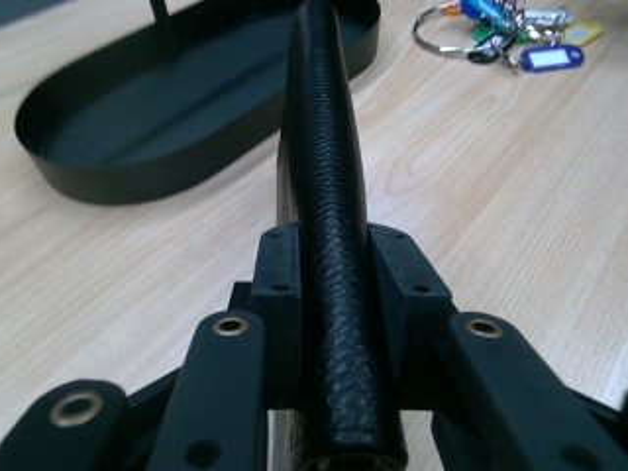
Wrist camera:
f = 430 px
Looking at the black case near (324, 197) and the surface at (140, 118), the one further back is the surface at (140, 118).
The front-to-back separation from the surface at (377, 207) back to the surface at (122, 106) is 8 centimetres.
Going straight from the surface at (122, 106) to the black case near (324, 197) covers 26 centimetres.
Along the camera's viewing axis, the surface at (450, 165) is 26 centimetres out.
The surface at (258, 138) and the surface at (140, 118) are 10 centimetres apart.
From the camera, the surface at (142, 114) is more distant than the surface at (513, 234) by 9 centimetres.
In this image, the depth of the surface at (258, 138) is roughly 27 centimetres.
